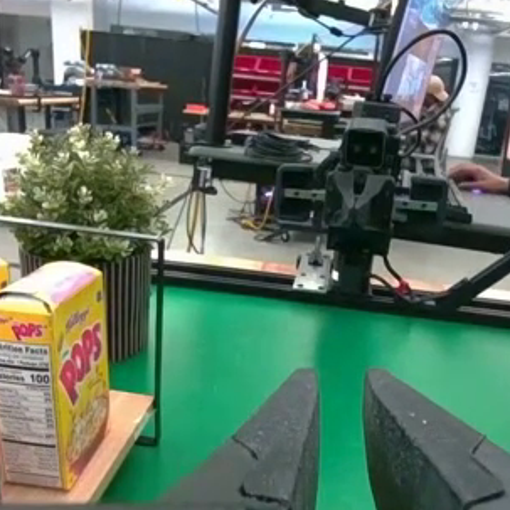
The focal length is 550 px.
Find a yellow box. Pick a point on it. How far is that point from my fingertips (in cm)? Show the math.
Where the fingertips would meet: at (342, 391), depth ~ 11.0 cm
Yellow box: at (42, 317), depth ~ 29.5 cm
Forward = object depth - fingertip depth = 29.5 - 11.0 = 18.5 cm
Right of the fingertips ~ -14.5 cm
Down from the fingertips ~ -0.8 cm
Distance = sqrt(forward**2 + right**2 + down**2) = sqrt(18.5**2 + (-14.5)**2 + (-0.8)**2) = 23.5 cm
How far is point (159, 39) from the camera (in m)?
5.130
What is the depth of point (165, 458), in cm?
44.1
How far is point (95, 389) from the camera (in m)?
0.360
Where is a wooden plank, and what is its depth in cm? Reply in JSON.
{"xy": [128, 406], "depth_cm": 42.7}
